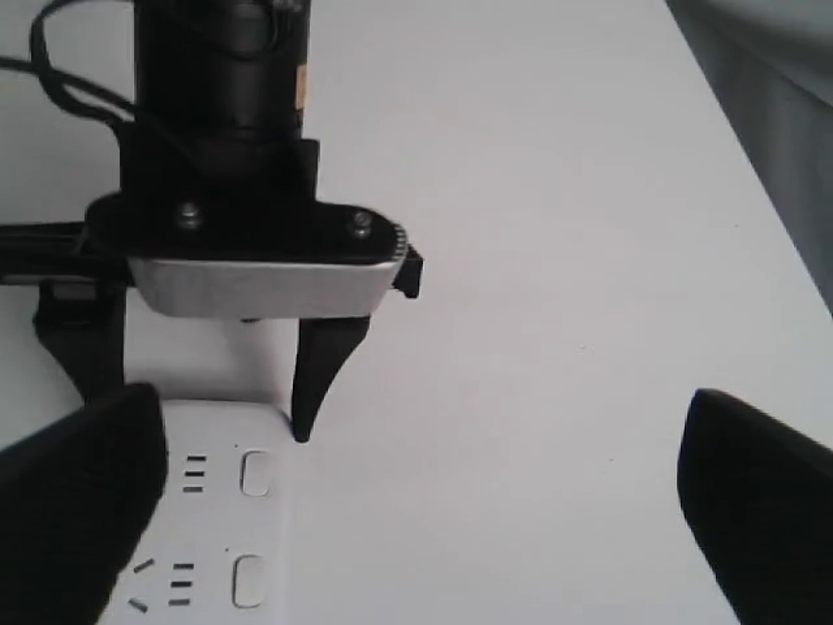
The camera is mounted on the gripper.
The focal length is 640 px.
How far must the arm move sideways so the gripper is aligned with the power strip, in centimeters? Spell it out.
Eight centimetres left

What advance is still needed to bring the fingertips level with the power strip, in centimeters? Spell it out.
Ten centimetres

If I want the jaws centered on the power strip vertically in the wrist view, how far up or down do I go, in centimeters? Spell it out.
Twelve centimetres down

